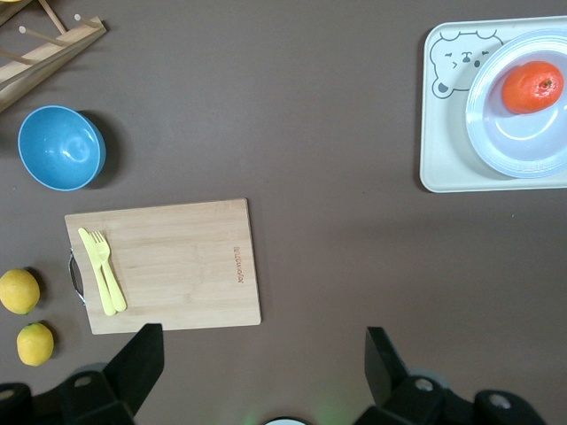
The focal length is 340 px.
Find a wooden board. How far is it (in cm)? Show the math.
Position in the image: (182, 260)
Edges: (81, 276), (253, 261)
Span in pixels = sqrt((253 - 81)^2 + (276 - 261)^2) = 173 px
True span ≈ 32.4 cm
Depth = focal length * true span / span in pixels = 340 * 32.4 / 173 = 63.7 cm
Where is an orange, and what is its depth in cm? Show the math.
Position in the image: (532, 88)
Edges: (522, 66), (541, 109)
Span in pixels = sqrt((541 - 522)^2 + (109 - 66)^2) = 47 px
True span ≈ 7.2 cm
Depth = focal length * true span / span in pixels = 340 * 7.2 / 47 = 52.1 cm
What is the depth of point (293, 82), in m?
0.564
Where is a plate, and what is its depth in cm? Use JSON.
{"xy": [524, 145], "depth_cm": 56.9}
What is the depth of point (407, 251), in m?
0.616
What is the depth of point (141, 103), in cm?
57.9
